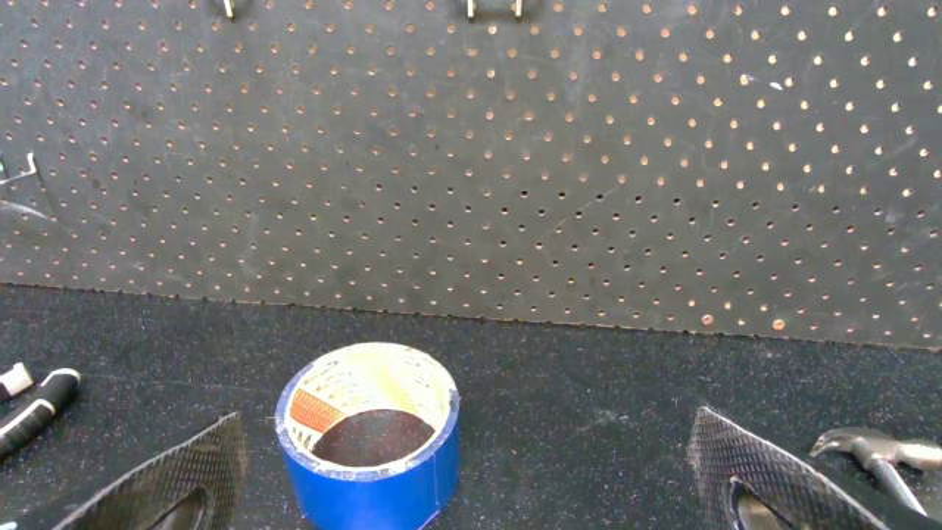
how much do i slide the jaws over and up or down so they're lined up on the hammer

222mm to the right and 138mm down, roughly.

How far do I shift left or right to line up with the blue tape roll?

About 37mm to the left, I think.

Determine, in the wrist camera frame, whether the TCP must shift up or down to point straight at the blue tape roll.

Direction: down.

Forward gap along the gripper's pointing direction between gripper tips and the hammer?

117mm ahead.

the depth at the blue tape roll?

Roughly 220mm from the viewpoint.

